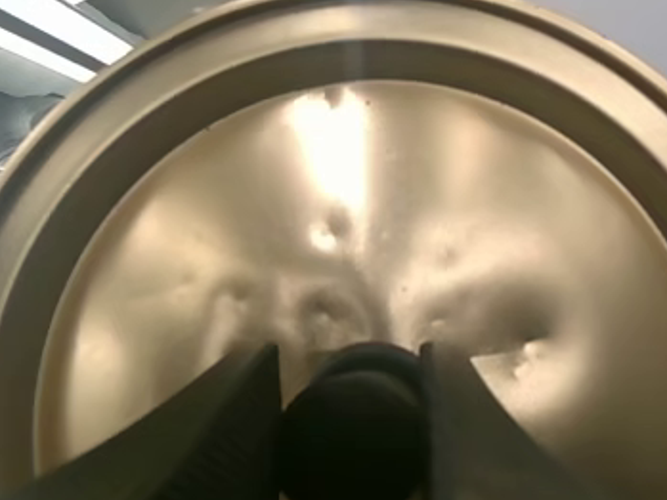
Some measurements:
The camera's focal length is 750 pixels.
Is point (199, 357) more distant from the camera than 10 centimetres?

yes

Could you tell me how far apart point (199, 357) and point (658, 327) really are? Round it. Say it as you would aloud.

nine centimetres

Kindly provide the distance between point (421, 170) and point (199, 189). Round it. Say it as you would aloud.

four centimetres

Using depth, how far is point (360, 31) from point (215, 250)? Round it. Say it as you would aloud.

five centimetres

what depth is point (421, 170) at
Round it. Say it as you would aloud.

fifteen centimetres

Find the depth of point (440, 329). Round it. Say it as you would aloud.

fourteen centimetres

